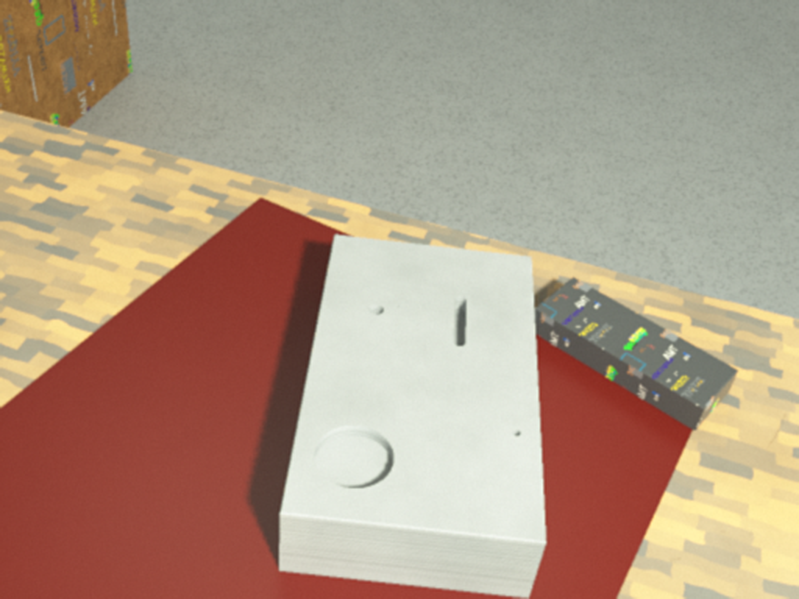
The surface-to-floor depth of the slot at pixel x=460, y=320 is 1 centimetre.
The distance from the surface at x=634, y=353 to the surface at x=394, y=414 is 16 centimetres.
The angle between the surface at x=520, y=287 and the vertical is 90°.
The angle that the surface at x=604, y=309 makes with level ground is 0°.
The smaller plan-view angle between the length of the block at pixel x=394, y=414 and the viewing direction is 0°.
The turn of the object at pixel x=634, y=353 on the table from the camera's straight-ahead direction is 54°.
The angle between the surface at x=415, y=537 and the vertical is 0°.
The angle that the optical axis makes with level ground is 41°.
